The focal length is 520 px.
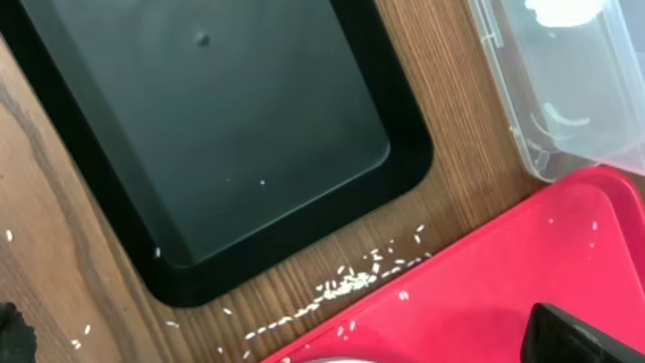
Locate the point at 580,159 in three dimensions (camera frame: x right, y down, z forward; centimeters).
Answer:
(18.7, -1.7, 39.0)

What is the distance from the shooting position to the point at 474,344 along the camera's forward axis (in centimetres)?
40.0

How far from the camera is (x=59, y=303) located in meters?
0.307

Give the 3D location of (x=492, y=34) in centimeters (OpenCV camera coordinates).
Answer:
(11.5, -10.2, 35.7)

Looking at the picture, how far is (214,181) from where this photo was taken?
1.051 feet

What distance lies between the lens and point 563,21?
31.1cm

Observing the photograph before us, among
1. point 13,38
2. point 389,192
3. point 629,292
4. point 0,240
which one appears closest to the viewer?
point 13,38

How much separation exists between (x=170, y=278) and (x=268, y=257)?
0.063 metres

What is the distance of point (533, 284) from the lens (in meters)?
0.406

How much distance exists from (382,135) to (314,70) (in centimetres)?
6.4

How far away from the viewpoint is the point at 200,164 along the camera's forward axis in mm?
315

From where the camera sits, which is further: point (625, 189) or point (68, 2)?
point (625, 189)

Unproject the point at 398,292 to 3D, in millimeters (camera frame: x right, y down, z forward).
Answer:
(52, 77, 373)

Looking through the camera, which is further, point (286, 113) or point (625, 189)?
point (625, 189)

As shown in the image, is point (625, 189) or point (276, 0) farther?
point (625, 189)

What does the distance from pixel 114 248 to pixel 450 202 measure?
22.9cm

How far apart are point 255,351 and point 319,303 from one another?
5.3cm

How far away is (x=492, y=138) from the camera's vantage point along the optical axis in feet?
1.230

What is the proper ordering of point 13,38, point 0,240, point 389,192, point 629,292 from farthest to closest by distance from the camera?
1. point 629,292
2. point 389,192
3. point 0,240
4. point 13,38

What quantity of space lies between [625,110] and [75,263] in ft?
1.077

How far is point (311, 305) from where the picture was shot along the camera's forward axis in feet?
1.171

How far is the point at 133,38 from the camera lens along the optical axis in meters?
0.290

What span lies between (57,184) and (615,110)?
0.324 m
